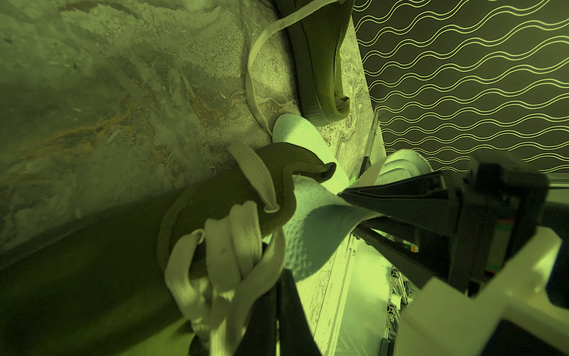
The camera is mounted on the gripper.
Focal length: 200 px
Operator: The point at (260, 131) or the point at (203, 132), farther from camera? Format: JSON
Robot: {"result": "point at (260, 131)"}
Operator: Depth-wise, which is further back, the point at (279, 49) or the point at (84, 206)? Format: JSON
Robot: {"result": "point at (279, 49)"}
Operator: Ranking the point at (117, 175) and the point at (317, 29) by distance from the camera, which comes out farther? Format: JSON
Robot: {"result": "point at (317, 29)"}
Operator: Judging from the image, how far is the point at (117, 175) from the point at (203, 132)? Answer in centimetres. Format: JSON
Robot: {"result_cm": 6.6}
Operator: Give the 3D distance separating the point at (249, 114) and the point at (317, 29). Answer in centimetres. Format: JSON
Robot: {"result_cm": 11.8}
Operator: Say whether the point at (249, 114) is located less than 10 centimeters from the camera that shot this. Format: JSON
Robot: {"result": false}
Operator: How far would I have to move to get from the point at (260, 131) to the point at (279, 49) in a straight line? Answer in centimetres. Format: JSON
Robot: {"result_cm": 10.5}
